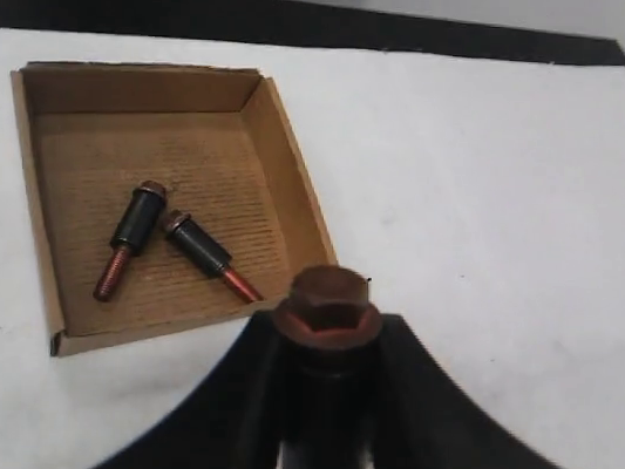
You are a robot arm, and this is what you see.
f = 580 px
Compare the depth of pixel [308, 89] and pixel [92, 290]. Which is farther? -> That would be pixel [308, 89].
In this photo, does pixel [183, 338] lie less than 500 millimetres from the point the shot was taken from? Answer yes or no. -> yes
camera distance: pixel [129, 423] less than pixel [310, 197]? Answer yes or no. -> yes
depth of pixel [259, 460] -> 82 millimetres.
